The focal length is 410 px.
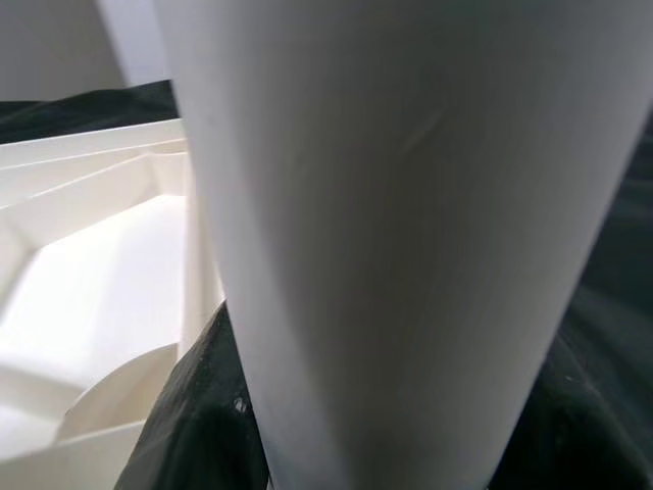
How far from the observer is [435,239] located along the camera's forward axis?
50 millimetres

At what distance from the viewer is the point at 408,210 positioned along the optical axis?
0.048 metres

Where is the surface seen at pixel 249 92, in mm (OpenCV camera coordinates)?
(-9, -17, 47)

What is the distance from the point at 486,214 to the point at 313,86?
0.024 m

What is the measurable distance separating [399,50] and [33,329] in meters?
0.240

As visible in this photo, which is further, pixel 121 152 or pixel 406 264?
pixel 121 152

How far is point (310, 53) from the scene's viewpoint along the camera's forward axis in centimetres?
4.3

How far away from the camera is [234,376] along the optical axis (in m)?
0.061

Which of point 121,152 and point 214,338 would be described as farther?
point 121,152

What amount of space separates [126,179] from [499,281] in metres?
0.300

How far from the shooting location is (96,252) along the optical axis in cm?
26.7

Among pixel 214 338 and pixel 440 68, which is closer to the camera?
pixel 440 68

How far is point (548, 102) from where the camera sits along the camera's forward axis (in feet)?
0.144

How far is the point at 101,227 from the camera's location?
289 millimetres

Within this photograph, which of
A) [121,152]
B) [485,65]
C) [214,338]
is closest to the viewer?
[485,65]

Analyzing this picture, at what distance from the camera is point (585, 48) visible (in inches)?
1.66

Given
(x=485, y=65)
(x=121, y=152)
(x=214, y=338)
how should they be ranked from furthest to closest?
1. (x=121, y=152)
2. (x=214, y=338)
3. (x=485, y=65)

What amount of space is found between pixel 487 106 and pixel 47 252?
30.3 centimetres

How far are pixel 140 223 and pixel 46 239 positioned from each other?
0.195 feet

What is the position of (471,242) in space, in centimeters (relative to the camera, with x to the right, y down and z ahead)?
(1.7, 0.0, 4.9)

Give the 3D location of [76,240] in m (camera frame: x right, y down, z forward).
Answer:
(-0.169, 0.001, 0.279)

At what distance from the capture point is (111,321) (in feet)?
0.694
